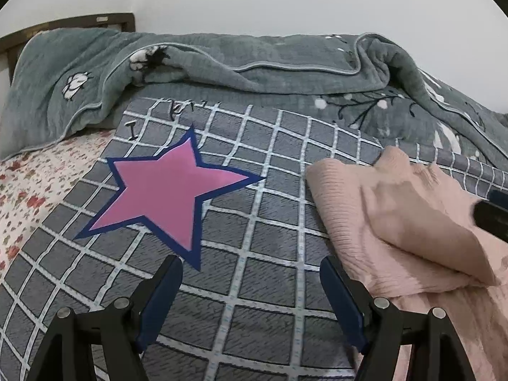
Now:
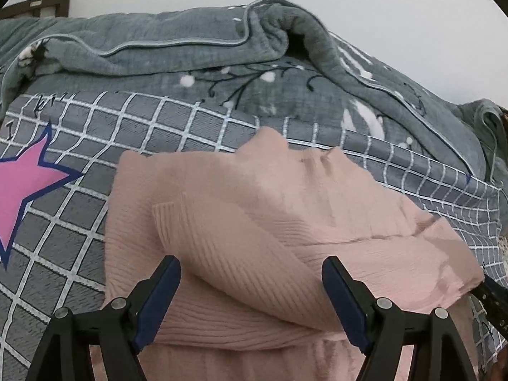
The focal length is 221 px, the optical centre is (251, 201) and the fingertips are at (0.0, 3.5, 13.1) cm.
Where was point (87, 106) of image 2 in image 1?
[238, 116]
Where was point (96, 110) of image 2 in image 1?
[249, 121]
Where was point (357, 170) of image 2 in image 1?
[449, 180]
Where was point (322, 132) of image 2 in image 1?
[422, 150]
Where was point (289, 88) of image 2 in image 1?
[398, 114]
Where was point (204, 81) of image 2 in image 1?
[333, 105]
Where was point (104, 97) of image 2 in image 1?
[254, 110]
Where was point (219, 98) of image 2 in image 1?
[347, 120]
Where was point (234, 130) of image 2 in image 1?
[366, 148]
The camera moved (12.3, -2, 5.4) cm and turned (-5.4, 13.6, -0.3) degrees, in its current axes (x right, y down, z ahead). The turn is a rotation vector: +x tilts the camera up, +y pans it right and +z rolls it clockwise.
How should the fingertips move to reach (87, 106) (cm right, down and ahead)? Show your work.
In image 1: (238, 116)
Lens distortion: too large to triangulate
Depth ≈ 19.7 cm
Right of the camera ≈ -20.3 cm
Down from the camera ≈ -11.7 cm
From the fingertips = (right, down, depth) − fingertips = (-20.3, -11.7, 19.7) − (0.0, 3.5, 13.1) = (-20.3, -15.2, 6.6) cm
Between the fingers? no
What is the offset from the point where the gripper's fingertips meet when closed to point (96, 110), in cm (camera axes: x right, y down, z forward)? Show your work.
In image 1: (249, 121)
Lens distortion: too large to triangulate
Depth ≈ 20.3 cm
Right of the camera ≈ -18.9 cm
Down from the camera ≈ -11.0 cm
From the fingertips = (right, down, depth) − fingertips = (-18.9, -11.0, 20.3) − (0.0, 3.5, 13.1) = (-18.9, -14.5, 7.2) cm
Between the fingers? no
